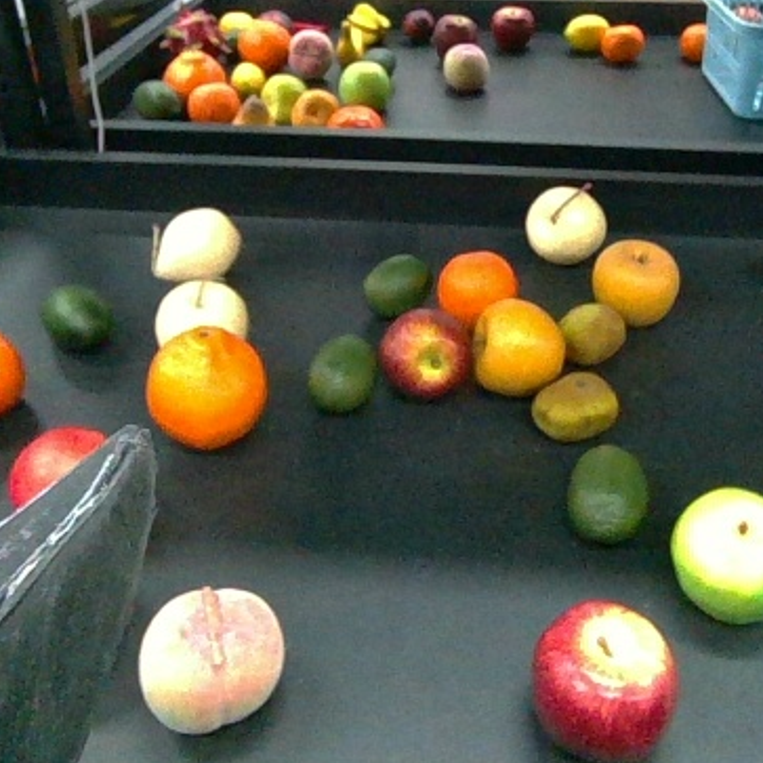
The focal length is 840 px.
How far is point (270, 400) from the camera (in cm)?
75.2
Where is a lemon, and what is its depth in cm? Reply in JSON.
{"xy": [585, 30], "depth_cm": 164.7}
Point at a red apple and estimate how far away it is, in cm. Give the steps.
Pixel: (604, 671)
Edge pixels: (532, 683), (677, 683)
Size in pixels = 677 - 532 = 145 px
Actual size ≈ 8.0 cm
Depth = focal length · actual size / size in pixels = 840 · 8.0 / 145 = 46.3 cm
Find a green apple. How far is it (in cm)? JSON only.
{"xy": [740, 558], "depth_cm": 53.6}
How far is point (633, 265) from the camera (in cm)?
84.1
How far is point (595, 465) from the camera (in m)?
0.62
